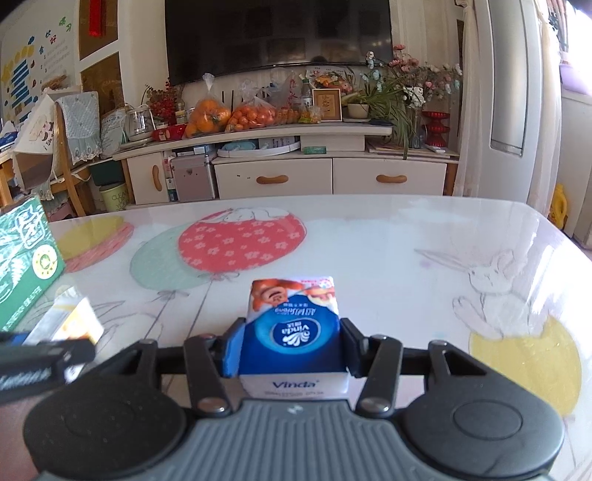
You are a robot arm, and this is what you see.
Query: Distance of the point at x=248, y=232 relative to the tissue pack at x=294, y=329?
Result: Roughly 196 mm
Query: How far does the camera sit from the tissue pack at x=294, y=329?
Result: Roughly 116 mm
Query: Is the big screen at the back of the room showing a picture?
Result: No, the screen is dark.
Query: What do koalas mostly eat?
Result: Koalas mostly eat eucalyptus leaves.
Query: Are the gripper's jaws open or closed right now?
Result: Partly open, around a pack
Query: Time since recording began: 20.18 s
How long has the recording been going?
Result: 20.18 s
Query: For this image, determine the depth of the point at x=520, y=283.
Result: Roughly 193 mm
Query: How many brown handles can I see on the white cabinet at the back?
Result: There are three brown handles visible on the cabinet.
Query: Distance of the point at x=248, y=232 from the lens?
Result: Roughly 296 mm
